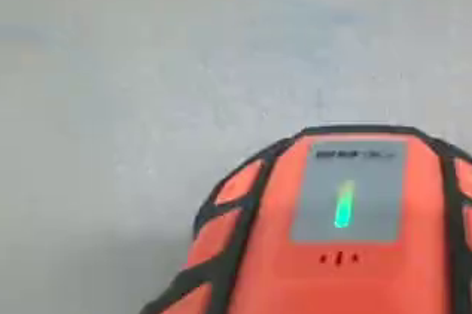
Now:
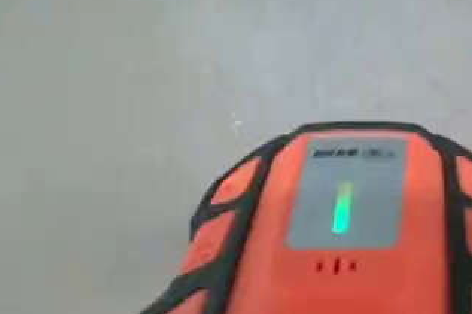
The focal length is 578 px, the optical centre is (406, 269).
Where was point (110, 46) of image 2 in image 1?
[25, 222]
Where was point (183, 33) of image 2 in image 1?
[120, 201]
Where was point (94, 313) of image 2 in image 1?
out of view
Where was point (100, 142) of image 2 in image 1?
out of view
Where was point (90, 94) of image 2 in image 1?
[0, 282]
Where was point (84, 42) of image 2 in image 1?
out of view
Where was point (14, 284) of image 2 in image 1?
out of view
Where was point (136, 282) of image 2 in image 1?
out of view
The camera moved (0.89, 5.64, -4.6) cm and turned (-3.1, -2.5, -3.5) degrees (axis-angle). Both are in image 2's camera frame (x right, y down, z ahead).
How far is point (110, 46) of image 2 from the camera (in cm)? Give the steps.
Match in image 1: (25, 222)
Lens distortion: too large to triangulate
Depth by eye ≈ 22.3 cm
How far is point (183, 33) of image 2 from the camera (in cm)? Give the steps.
Match in image 1: (120, 201)
Lens distortion: small
With the camera's turn undone = (120, 201) rotated by (3.1, 2.5, 3.5) degrees = (154, 154)
Shift in y = 154 - 33 = 121 px
Pixels from centre = 154 - 269 = -115 px
Depth = (focal length * move down - pixels from centre * move ahead) / shift = (578 * 5.64 - (-115) * (-4.6)) / 121 = (3259.92 - 529) / 121 = 2730.92 / 121 = 22.6 cm
